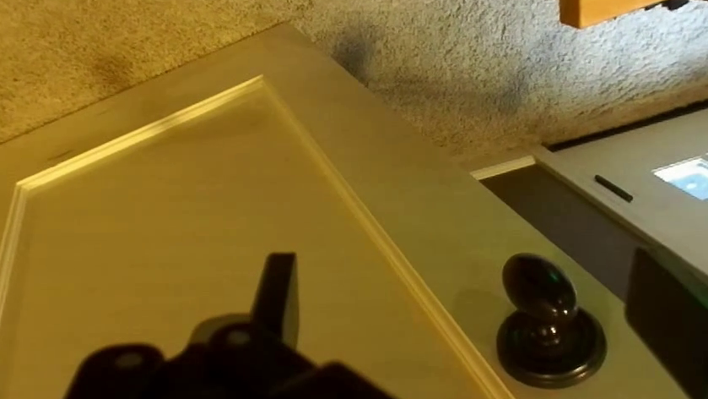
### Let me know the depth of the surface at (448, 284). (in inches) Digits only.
19.5

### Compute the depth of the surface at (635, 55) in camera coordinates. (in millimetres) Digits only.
1452

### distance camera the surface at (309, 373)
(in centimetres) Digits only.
9.7

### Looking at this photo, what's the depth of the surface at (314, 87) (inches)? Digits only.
34.7

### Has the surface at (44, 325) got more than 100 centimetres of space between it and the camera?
no

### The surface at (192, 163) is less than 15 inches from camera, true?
no

